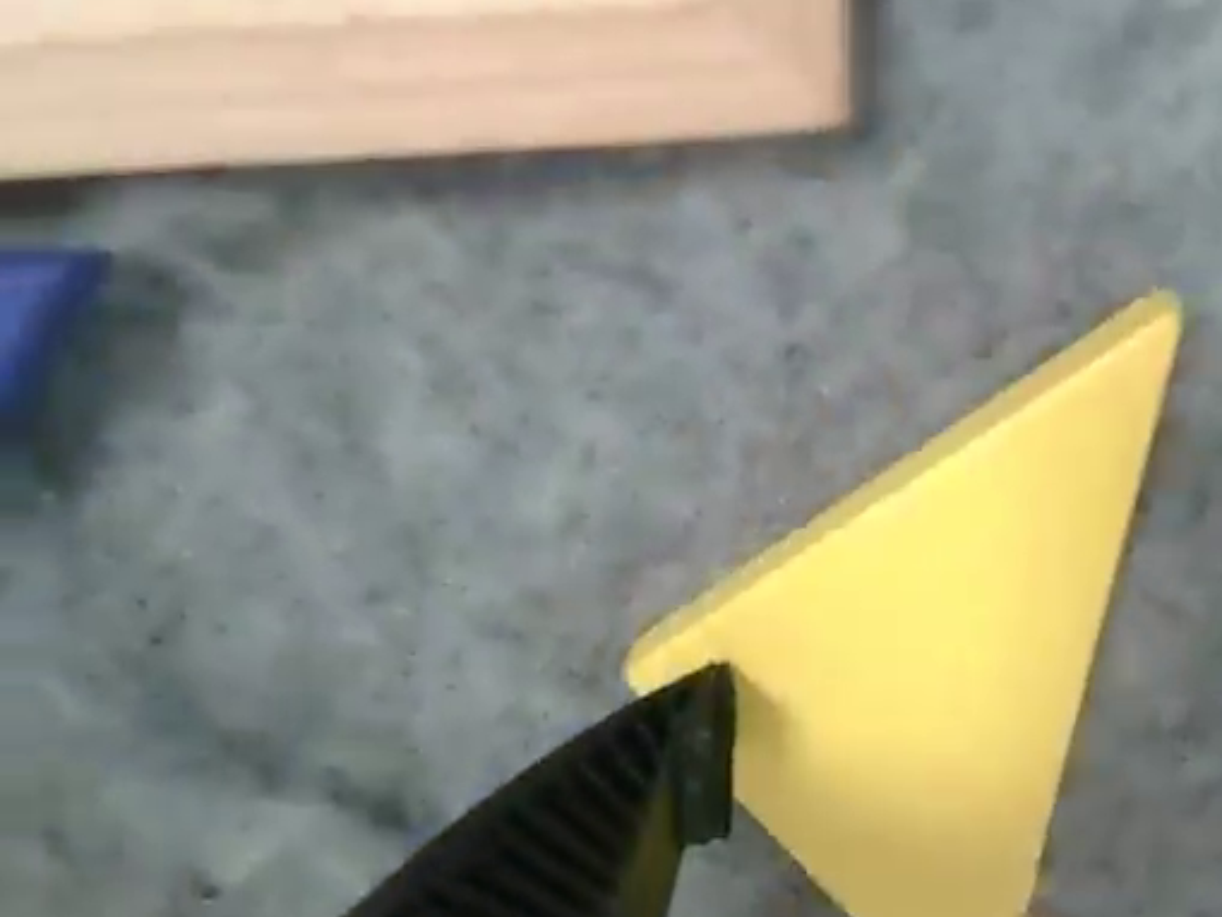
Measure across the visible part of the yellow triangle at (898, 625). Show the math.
Real size ~ 3.8 cm
Opposite edges: (725, 581), (1088, 674)
Size in pixels = sqrt((1088 - 725)**2 + (674 - 581)**2) = 375 px
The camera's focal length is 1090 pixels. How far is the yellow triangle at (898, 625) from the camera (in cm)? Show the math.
Depth = focal length * real size / size in pixels = 1090 * 3.8 / 375 = 11.0 cm
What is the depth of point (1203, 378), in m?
0.109
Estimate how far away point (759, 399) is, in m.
0.111
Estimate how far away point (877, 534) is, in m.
0.105
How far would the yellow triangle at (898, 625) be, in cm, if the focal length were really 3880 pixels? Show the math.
Depth = focal length * real size / size in pixels = 3880 * 3.8 / 375 = 39.3 cm
